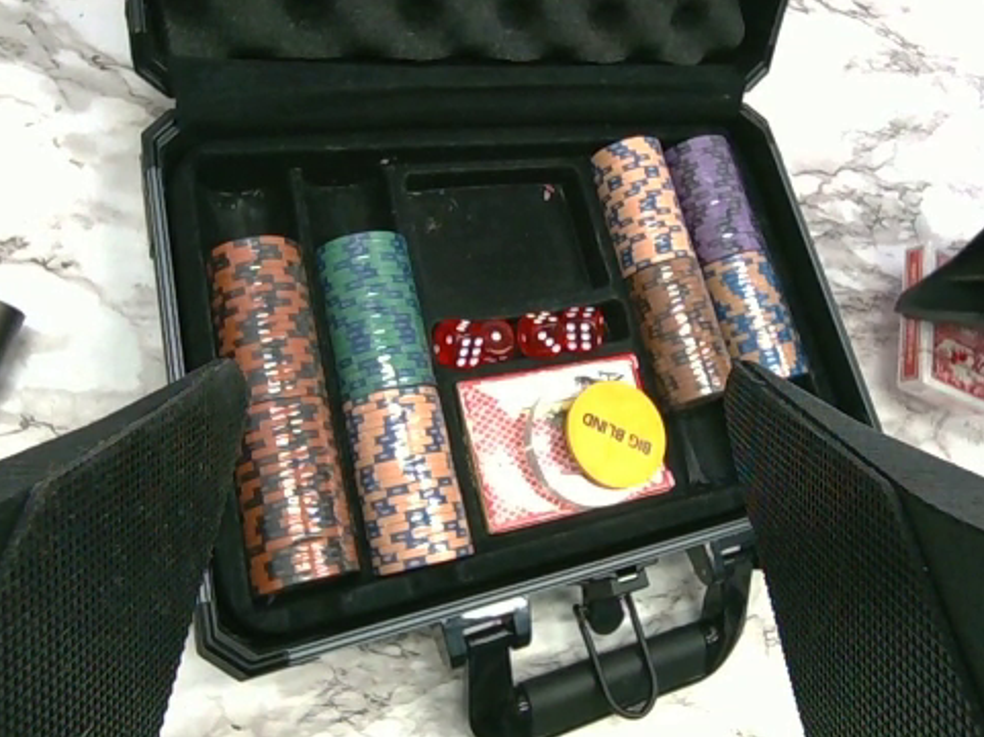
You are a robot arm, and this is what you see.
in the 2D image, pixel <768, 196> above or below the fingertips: Above
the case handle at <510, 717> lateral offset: Right 0.3cm
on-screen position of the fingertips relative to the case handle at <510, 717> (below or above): Above
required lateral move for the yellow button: Right
